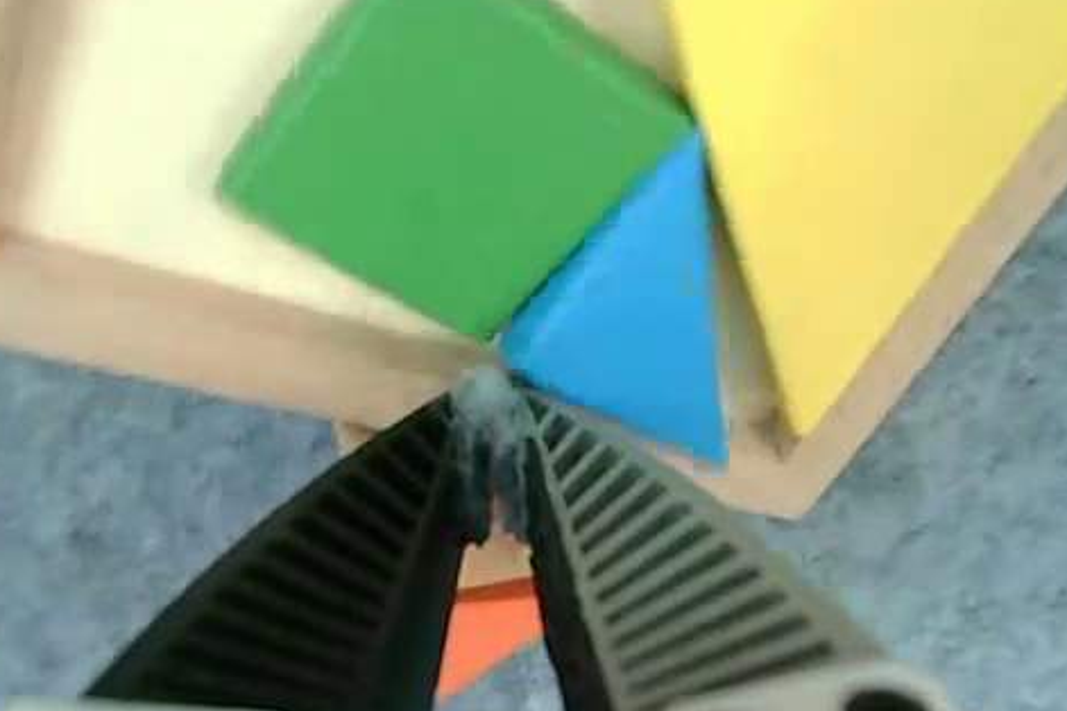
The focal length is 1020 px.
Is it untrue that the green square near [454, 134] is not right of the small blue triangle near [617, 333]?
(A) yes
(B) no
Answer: (B) no
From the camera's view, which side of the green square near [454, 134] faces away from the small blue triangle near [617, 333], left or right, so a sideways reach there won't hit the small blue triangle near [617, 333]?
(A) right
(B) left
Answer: (B) left
